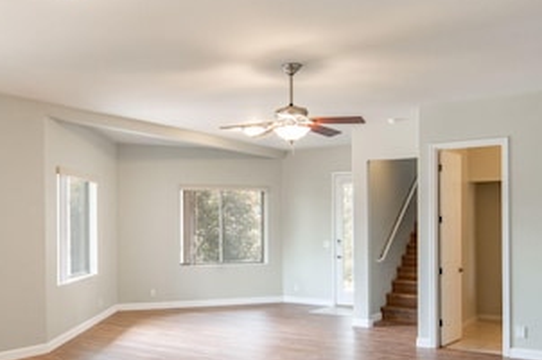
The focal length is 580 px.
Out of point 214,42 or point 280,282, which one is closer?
point 214,42

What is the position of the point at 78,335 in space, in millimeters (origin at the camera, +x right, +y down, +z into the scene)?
(-2482, 2011, 7051)

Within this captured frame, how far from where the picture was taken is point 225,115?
24.4 feet

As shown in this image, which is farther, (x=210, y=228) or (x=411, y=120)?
(x=210, y=228)

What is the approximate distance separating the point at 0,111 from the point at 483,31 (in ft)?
14.7

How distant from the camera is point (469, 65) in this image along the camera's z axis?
5.38 meters

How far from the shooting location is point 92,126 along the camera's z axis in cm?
706

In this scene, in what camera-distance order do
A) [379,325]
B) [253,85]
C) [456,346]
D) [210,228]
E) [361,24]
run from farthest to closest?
[210,228]
[379,325]
[456,346]
[253,85]
[361,24]

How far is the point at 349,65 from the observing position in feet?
17.1

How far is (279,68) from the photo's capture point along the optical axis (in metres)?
5.24

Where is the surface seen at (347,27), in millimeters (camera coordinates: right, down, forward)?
(498, -1040, 4230)

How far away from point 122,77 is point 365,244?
452 cm

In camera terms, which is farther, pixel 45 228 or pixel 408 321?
pixel 408 321

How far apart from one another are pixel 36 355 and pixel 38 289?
725 millimetres

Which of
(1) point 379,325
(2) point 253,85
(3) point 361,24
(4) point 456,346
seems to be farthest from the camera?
(1) point 379,325

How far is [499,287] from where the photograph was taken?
30.0ft

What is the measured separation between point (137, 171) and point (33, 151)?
11.2 feet

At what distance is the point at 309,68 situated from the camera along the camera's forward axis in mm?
5290

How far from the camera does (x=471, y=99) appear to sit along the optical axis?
6.80 m

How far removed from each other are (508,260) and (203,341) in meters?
3.52

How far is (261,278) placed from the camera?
414 inches

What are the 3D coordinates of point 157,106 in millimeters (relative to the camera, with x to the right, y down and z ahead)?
(-1343, -853, 6713)

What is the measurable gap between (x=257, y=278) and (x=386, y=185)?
286cm
